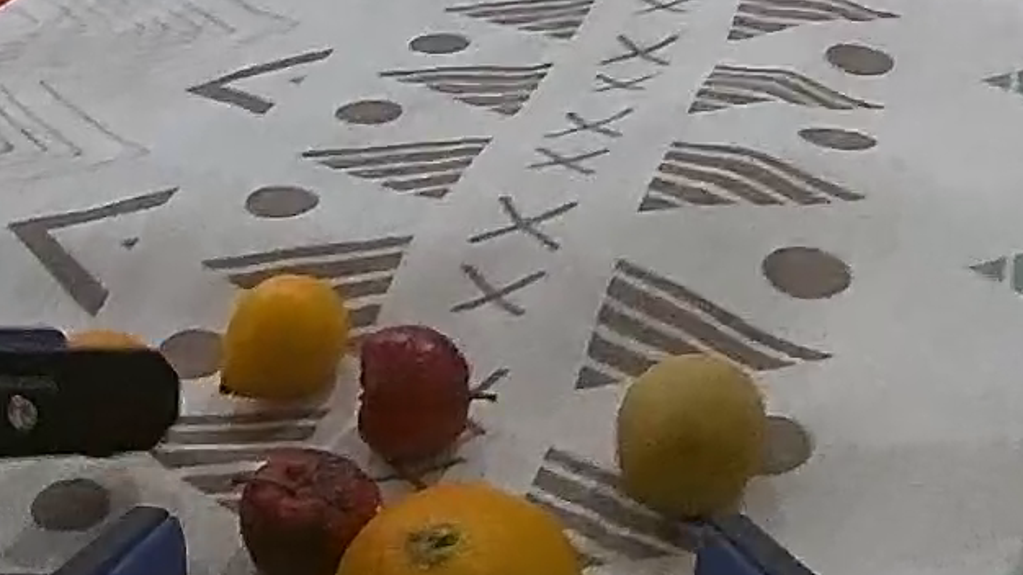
**left or right: which way should the yellow-green fruit at x=695, y=412 move to be centred horizontally in the shot? Format: JSON**
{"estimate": "left"}

**Compared with 6.2 cm, is the yellow-green fruit at x=695, y=412 wider? Format: JSON**
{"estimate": false}

